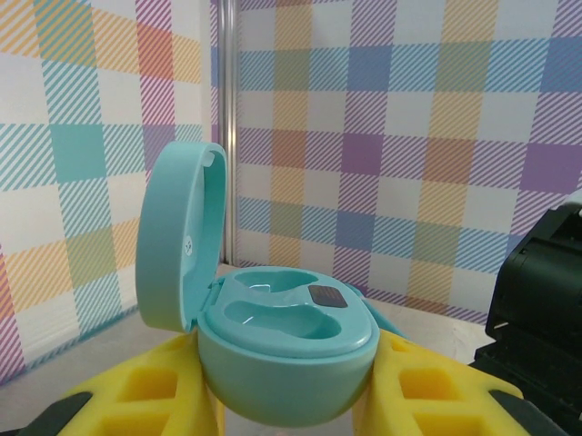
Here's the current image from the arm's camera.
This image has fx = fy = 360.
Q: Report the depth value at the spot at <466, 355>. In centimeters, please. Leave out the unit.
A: 57.7
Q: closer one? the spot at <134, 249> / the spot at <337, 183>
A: spot at <134, 249>
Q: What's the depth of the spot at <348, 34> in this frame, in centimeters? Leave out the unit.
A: 73.8
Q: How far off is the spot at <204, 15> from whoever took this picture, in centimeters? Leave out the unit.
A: 77.3
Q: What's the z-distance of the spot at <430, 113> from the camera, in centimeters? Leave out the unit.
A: 70.8
